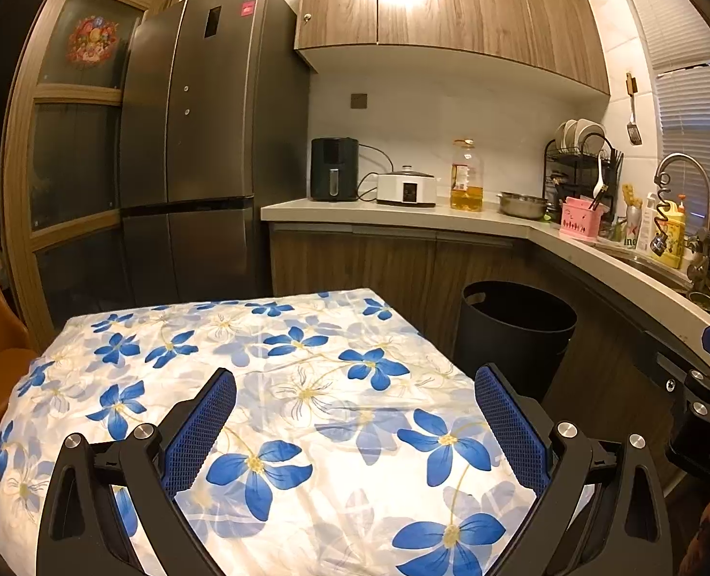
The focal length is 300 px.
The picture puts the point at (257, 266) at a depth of 104.4 cm.
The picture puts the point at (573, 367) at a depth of 58.2 cm.
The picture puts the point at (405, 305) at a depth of 108.2 cm.
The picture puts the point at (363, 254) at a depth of 103.9 cm.
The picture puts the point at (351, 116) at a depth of 135.7 cm.
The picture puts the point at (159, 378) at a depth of 32.8 cm.
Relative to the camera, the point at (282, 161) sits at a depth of 114.7 cm.
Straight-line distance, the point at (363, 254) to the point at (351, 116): 84.5 cm.
